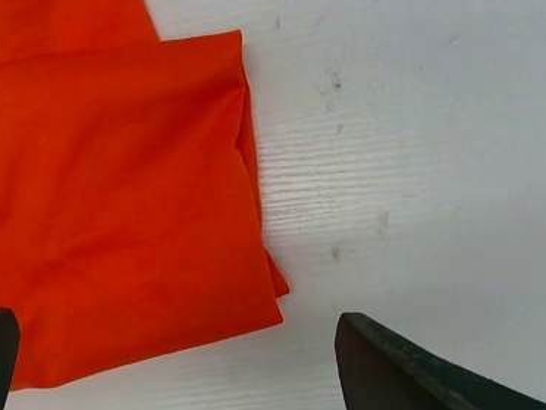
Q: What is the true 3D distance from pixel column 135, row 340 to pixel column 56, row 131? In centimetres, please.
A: Approx. 11.0 centimetres
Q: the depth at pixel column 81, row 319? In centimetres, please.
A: Approx. 27.0 centimetres
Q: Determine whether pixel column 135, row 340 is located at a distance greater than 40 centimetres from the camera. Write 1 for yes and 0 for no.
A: 0
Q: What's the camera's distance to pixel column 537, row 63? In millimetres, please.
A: Approx. 300 millimetres
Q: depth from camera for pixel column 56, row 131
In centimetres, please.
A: Approx. 27.5 centimetres
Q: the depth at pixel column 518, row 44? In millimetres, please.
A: Approx. 301 millimetres
